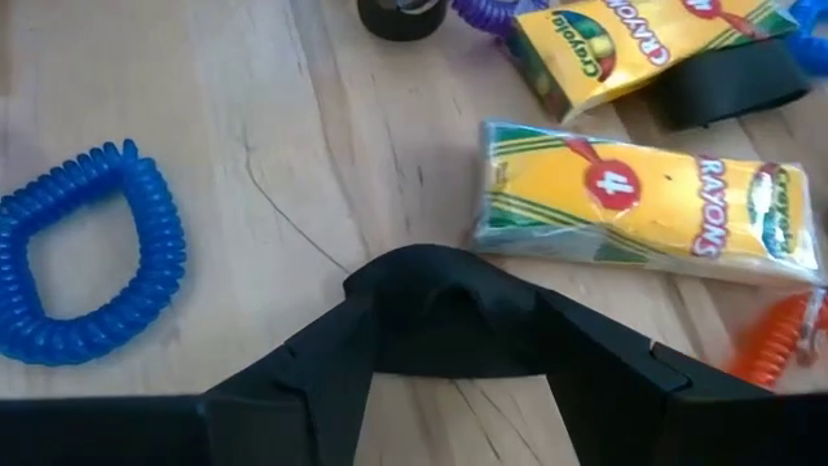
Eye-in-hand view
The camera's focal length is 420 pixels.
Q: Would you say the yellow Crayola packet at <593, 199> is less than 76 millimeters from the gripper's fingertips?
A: Yep.
